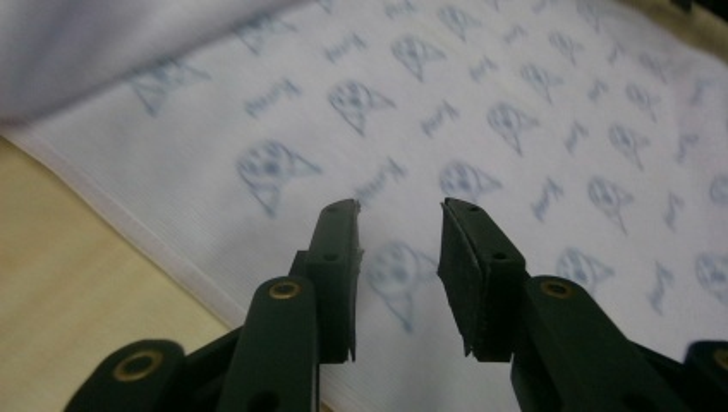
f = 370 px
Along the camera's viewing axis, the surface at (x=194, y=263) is 12 centimetres out.
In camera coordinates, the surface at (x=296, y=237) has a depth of 13 centimetres.
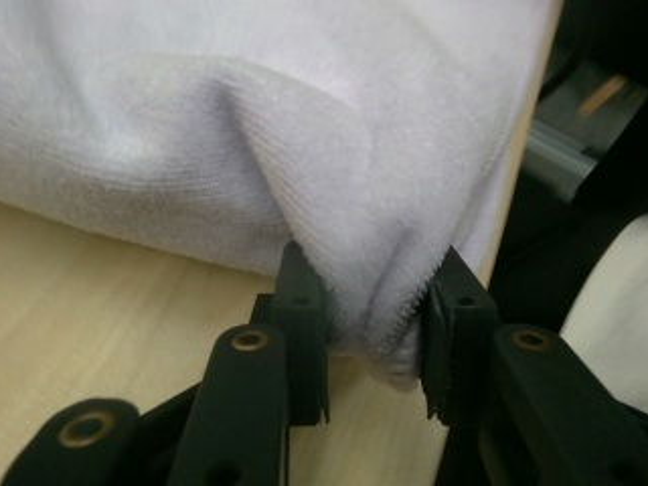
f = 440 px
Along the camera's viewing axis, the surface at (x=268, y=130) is 9 centimetres out.
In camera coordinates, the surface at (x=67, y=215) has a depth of 11 centimetres.
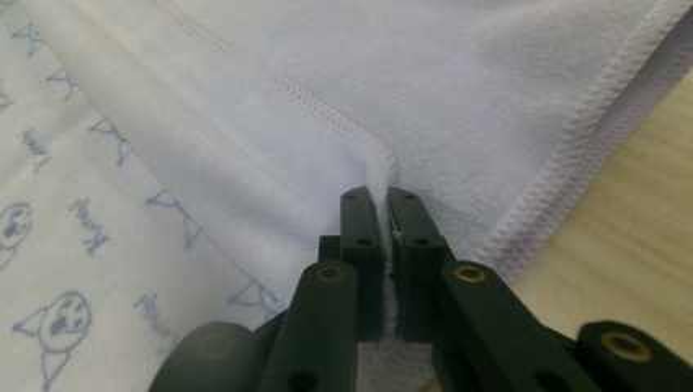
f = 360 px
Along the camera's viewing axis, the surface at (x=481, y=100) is 11 centimetres out.
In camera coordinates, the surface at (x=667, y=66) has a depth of 9 centimetres.
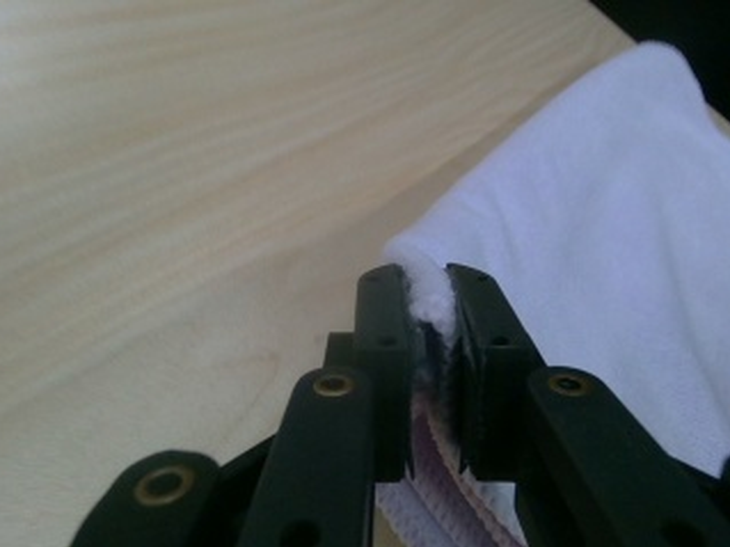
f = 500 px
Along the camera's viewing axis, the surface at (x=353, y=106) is 21 centimetres out.
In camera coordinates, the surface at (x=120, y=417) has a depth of 12 centimetres.
